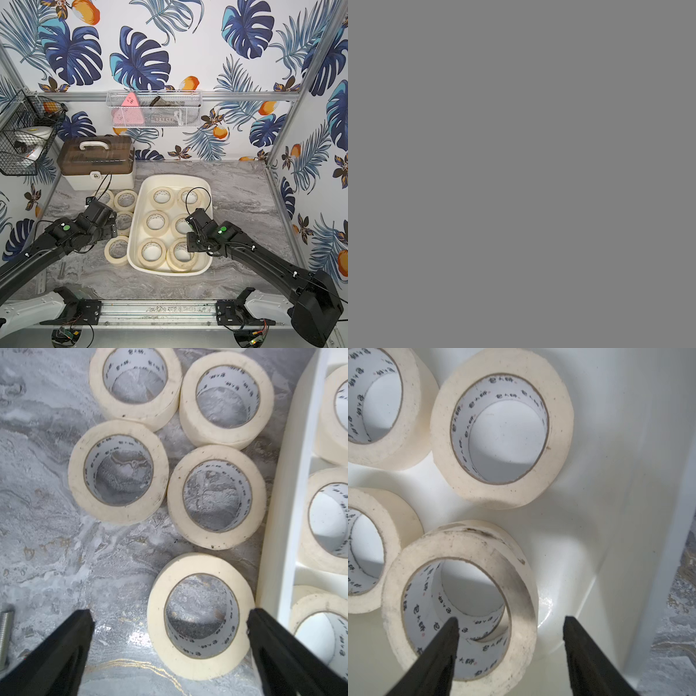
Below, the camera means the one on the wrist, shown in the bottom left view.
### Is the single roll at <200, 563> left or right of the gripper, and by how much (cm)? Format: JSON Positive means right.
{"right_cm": 3.3}

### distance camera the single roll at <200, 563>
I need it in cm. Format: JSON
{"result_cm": 21.2}

